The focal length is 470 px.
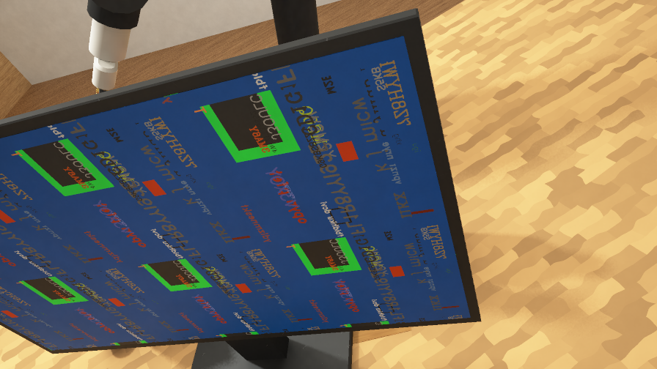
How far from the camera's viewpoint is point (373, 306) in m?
0.44

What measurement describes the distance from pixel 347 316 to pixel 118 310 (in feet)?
0.80

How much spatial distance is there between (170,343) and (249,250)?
0.24 m

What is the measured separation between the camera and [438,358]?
20.94 inches

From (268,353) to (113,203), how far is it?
30.6cm

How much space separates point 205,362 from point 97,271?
24.3 centimetres

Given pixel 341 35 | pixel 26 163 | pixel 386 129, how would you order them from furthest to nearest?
pixel 26 163 > pixel 386 129 > pixel 341 35

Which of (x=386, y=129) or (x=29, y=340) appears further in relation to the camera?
(x=29, y=340)

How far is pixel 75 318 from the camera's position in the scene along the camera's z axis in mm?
514

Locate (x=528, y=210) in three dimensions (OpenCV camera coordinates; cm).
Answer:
(26.6, 3.5, 62.2)

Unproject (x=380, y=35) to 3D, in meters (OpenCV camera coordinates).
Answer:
(0.026, -0.075, 0.234)

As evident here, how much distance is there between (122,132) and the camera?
0.30 meters

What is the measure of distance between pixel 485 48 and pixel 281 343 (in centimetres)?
65.4

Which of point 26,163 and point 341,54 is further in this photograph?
point 26,163

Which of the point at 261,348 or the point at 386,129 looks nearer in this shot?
the point at 386,129

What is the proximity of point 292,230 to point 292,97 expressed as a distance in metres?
0.13

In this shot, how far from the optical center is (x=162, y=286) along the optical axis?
44.5 cm

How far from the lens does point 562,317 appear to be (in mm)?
518

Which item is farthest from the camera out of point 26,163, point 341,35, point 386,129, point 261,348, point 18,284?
point 261,348

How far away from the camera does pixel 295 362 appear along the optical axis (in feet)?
1.88

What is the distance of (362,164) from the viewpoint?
0.30m

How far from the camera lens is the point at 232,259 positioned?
1.313 ft

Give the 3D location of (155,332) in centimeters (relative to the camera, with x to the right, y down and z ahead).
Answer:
(-19.4, 16.6, 52.6)
